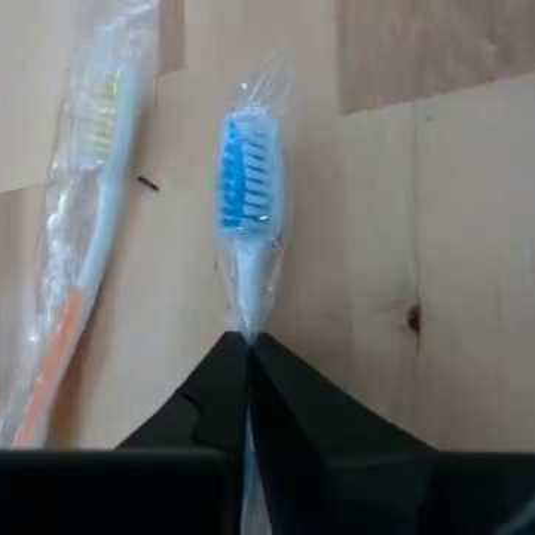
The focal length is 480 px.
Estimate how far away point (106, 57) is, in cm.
15.5
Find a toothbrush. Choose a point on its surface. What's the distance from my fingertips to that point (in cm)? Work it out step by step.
Where the fingertips would meet: pixel (246, 351), depth ≈ 10.9 cm
Toothbrush: pixel (251, 153), depth ≈ 11.5 cm
Forward = object depth − fingertip depth = 11.5 − 10.9 = 0.6 cm
Right of the fingertips ≈ 0.2 cm
Down from the fingertips ≈ -4.6 cm
Total distance = √(forward² + right² + down²) = √(0.6² + 0.2² + (-4.6)²) = 4.6 cm
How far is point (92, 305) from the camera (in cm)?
14.2
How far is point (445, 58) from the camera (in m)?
0.105
